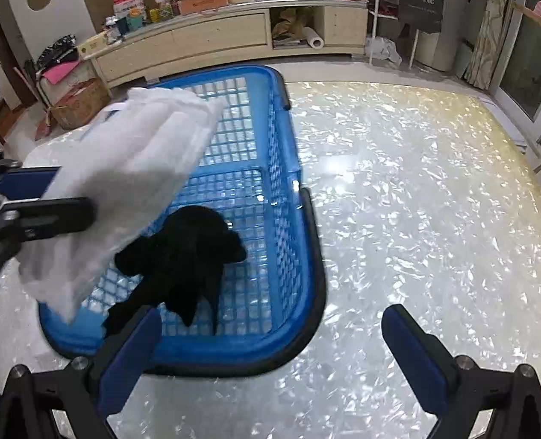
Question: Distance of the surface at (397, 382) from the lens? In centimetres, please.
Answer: about 18.5 cm

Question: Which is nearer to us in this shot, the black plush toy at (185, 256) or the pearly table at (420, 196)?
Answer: the black plush toy

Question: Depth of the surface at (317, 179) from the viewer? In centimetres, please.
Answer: about 31.6 cm

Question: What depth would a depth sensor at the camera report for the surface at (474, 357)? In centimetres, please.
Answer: about 18.1 cm

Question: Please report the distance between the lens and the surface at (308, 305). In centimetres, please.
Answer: about 10.8 cm

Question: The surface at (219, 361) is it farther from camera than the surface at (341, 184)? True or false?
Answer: false

